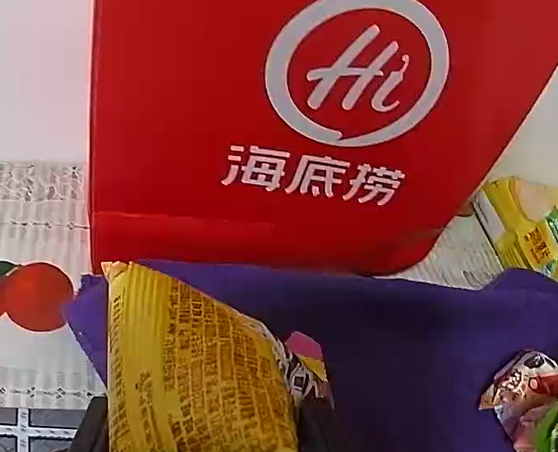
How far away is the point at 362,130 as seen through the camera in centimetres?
23.6

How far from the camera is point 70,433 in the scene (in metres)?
0.208

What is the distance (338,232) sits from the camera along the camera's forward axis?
29.3 centimetres

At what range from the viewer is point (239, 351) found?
10.3 centimetres

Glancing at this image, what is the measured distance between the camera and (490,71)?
0.724 feet

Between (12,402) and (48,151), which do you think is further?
(48,151)

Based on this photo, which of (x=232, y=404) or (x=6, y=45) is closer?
(x=232, y=404)

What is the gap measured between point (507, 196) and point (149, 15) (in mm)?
342

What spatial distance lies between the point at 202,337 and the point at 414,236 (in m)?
0.235

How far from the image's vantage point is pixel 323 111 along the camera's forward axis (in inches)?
8.85

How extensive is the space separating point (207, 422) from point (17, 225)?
0.848 ft

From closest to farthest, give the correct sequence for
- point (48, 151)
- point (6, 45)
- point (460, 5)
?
1. point (460, 5)
2. point (6, 45)
3. point (48, 151)

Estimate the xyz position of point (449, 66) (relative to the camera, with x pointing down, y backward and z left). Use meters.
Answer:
(-0.074, -0.215, -0.079)

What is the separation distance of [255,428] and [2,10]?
28.4 cm

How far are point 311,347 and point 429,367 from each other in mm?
107

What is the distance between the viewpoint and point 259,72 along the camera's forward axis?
0.204m

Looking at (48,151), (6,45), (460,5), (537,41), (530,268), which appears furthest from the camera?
(530,268)

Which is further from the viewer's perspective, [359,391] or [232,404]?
[359,391]

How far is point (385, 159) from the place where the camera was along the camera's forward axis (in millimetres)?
254

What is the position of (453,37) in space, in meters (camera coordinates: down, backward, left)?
(-0.084, -0.202, -0.078)

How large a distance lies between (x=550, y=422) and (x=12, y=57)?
36.7 centimetres

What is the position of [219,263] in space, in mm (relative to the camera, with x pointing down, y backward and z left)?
(22, -289, 34)

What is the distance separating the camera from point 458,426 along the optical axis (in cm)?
27.2
